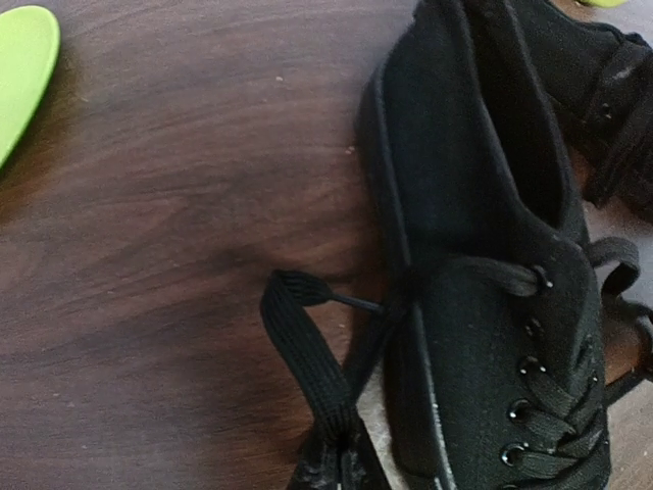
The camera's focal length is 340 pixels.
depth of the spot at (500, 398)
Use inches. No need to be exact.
4in

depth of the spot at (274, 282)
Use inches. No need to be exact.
5in

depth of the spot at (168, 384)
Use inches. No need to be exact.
5in

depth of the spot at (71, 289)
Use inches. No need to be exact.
5in

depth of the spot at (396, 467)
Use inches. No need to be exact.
5in

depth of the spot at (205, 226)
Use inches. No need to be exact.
5in

